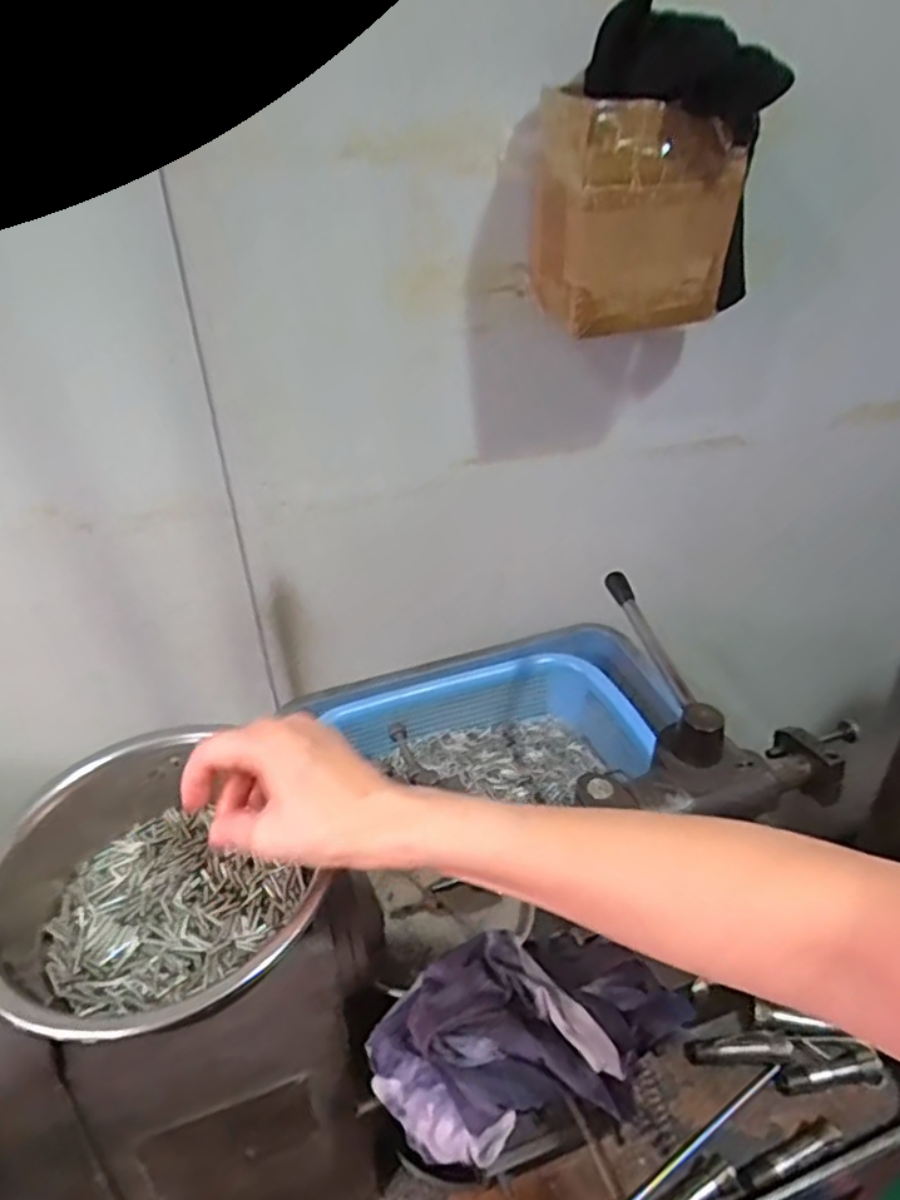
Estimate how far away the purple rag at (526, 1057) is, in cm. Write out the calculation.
Edge pixels: (369, 1034), (677, 1032)
Actual size ~ 17.6 cm
Size in pixels = sqrt((677 - 369)**2 + (1034 - 1032)**2) = 308 px
Focal length ~ 740 px
Distance = focal length * actual size / size in pixels = 740 * 17.6 / 308 = 42.3 cm
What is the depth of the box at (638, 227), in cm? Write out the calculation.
Edge pixels: (578, 85), (578, 338)
Actual size ~ 21.7 cm
Size in pixels = 338 - 85 = 253 px
Distance = focal length * actual size / size in pixels = 740 * 21.7 / 253 = 63.5 cm
